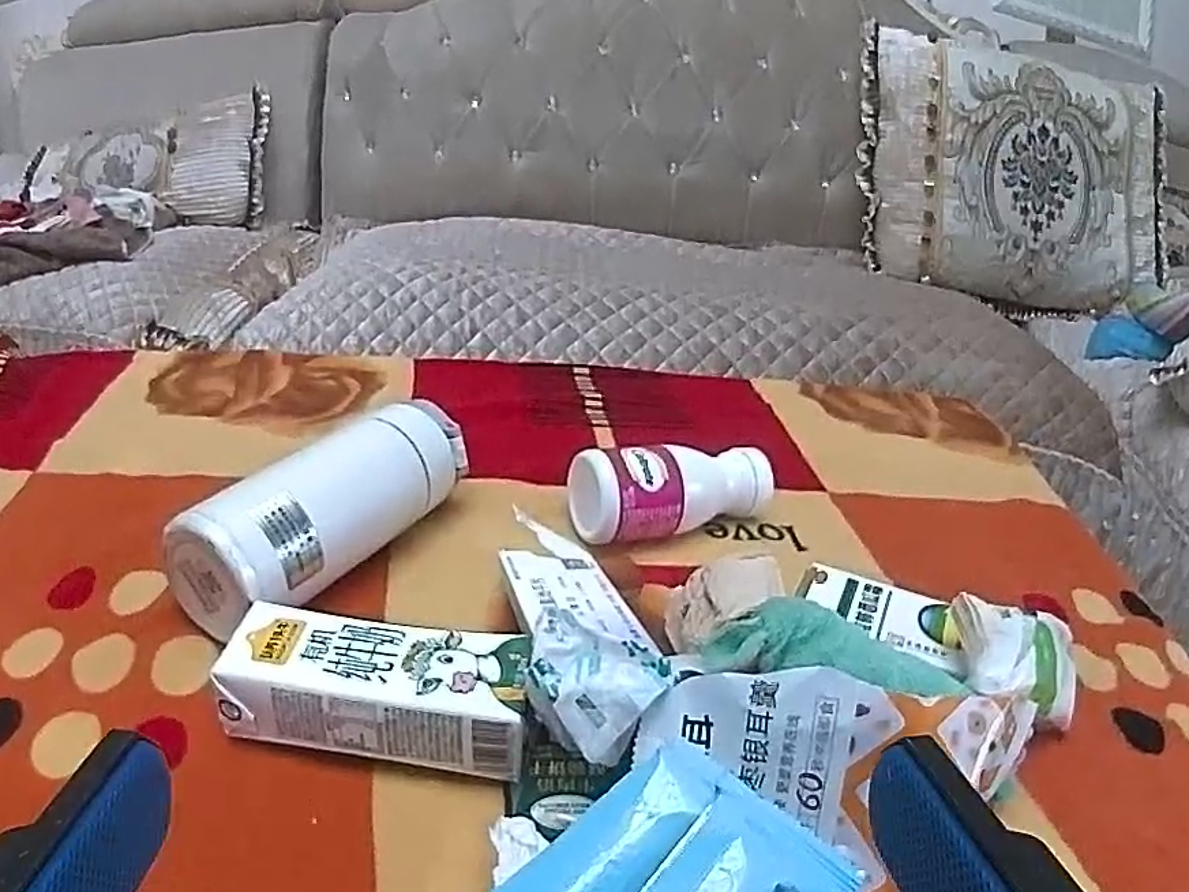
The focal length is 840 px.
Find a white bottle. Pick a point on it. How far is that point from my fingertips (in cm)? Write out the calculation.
Where the fingertips would meet: at (519, 734), depth ≈ 13.1 cm
White bottle: at (626, 494), depth ≈ 41.7 cm
Forward = object depth - fingertip depth = 41.7 - 13.1 = 28.6 cm
Right of the fingertips ≈ 5.3 cm
Down from the fingertips ≈ -4.5 cm
Distance = √(forward² + right² + down²) = √(28.6² + 5.3² + (-4.5)²) = 29.4 cm
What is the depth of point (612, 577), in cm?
42.0
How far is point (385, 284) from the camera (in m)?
1.212
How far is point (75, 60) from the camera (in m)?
1.634
